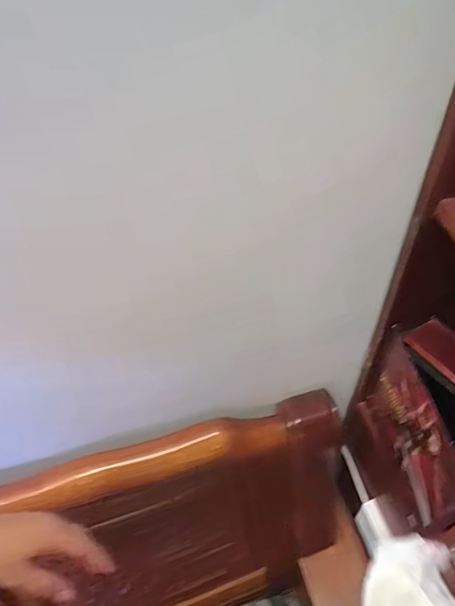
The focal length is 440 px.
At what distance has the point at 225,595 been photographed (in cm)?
92.6

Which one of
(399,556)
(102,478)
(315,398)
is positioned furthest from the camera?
(315,398)

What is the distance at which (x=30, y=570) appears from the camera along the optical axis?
422 mm

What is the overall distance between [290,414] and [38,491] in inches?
14.74

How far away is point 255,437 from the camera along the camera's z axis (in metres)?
0.701

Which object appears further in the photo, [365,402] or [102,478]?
[365,402]

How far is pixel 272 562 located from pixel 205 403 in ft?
1.567

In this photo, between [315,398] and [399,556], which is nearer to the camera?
[399,556]

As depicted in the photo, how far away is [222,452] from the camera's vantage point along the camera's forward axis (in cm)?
68.1

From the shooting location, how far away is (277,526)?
880 mm

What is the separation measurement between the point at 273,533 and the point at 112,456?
1.420 feet

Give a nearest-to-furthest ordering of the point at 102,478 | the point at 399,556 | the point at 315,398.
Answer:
the point at 399,556 < the point at 102,478 < the point at 315,398

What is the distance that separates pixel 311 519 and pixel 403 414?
1.278ft

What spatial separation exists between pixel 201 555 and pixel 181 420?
0.383 m

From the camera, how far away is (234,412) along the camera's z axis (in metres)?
0.724

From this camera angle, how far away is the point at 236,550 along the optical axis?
35.13 inches

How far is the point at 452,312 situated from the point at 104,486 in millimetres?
581

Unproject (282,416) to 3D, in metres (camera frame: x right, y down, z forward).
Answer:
(0.099, 0.196, 0.724)

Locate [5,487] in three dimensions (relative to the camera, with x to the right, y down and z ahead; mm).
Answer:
(-285, 254, 637)

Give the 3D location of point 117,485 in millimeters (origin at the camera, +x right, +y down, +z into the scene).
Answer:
(-150, 271, 661)

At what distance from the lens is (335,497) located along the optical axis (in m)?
0.855

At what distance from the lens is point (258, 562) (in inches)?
35.88
